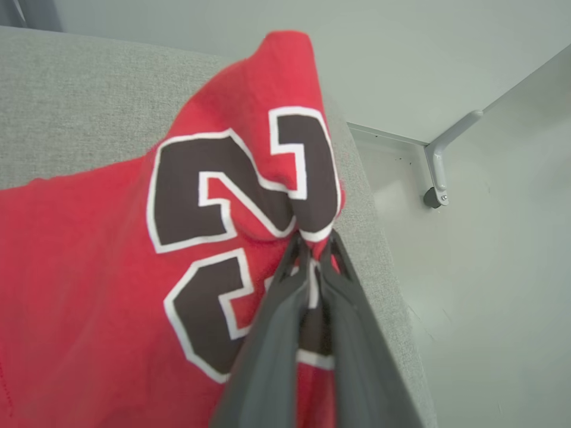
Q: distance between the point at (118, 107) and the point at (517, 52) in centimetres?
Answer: roughly 78.1 centimeters
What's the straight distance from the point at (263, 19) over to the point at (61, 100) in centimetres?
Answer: roughly 44.7 centimeters
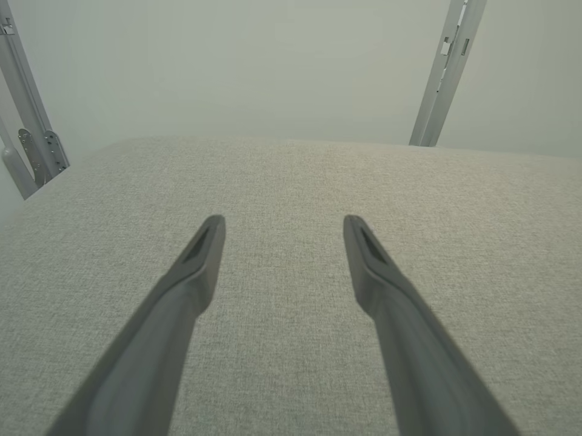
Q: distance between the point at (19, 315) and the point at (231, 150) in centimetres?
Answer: roughly 29.5 centimeters
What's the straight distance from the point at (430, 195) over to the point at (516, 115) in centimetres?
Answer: roughly 63.9 centimeters
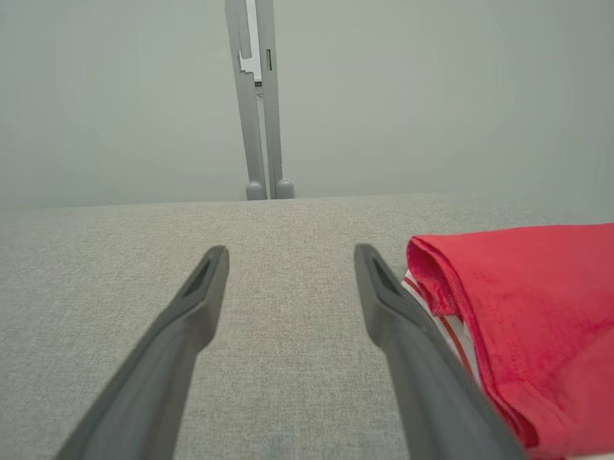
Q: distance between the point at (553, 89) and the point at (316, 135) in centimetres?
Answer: roughly 45.6 centimeters
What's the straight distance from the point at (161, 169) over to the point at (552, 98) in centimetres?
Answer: roughly 80.6 centimeters
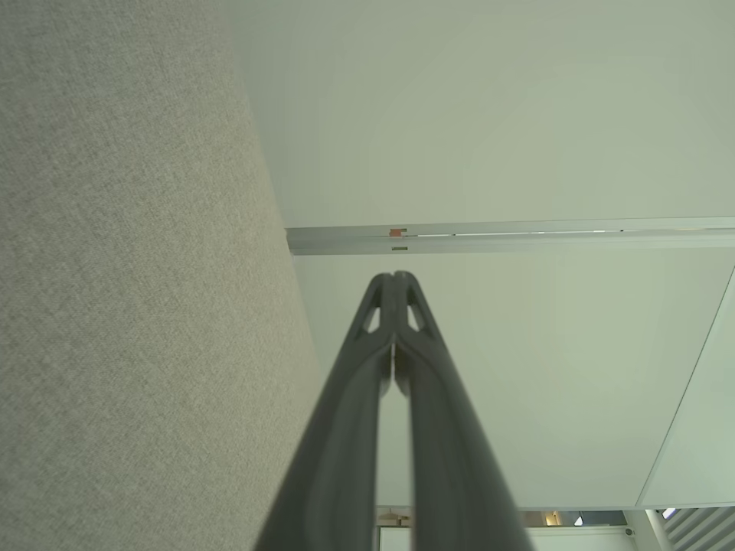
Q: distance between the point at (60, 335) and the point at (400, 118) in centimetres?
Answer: roughly 59.9 centimeters
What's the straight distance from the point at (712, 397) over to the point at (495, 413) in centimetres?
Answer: roughly 53.6 centimeters
